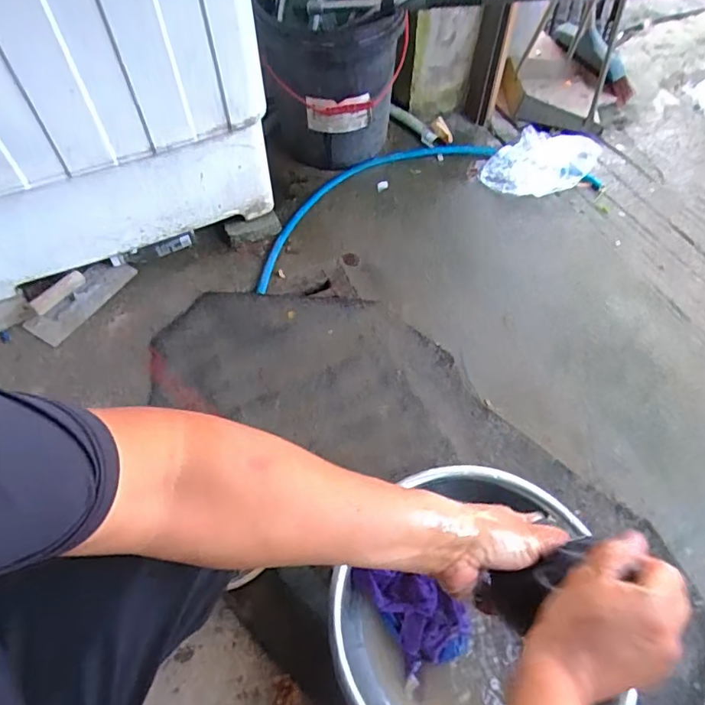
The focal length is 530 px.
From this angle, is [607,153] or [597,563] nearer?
[597,563]

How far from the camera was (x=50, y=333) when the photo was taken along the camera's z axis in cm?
109.6

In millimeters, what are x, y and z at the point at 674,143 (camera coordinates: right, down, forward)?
(945, -615, 1498)

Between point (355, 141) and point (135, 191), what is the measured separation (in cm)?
52.5

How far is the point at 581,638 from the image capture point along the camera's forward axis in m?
0.38

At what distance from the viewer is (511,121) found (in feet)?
4.97

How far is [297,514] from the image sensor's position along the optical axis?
15.01 inches

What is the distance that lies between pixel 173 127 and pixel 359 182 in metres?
0.49

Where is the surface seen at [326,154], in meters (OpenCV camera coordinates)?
(-0.063, -0.495, 1.299)

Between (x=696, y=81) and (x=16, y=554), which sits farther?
(x=696, y=81)

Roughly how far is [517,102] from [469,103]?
192 millimetres

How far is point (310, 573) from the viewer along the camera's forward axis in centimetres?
84.9

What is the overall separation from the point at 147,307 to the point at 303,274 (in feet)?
1.12

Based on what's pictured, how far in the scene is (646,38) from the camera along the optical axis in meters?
1.68

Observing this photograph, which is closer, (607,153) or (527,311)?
(527,311)

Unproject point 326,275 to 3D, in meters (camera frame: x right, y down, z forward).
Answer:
(-0.058, -0.177, 1.204)

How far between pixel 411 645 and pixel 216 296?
0.76 m

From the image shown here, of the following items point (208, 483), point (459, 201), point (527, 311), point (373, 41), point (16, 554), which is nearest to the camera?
point (16, 554)

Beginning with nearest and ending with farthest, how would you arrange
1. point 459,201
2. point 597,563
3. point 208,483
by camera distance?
1. point 208,483
2. point 597,563
3. point 459,201

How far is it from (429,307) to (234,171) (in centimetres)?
49.8

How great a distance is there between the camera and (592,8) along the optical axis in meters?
1.41

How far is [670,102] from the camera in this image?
159.9 centimetres

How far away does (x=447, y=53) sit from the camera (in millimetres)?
1269
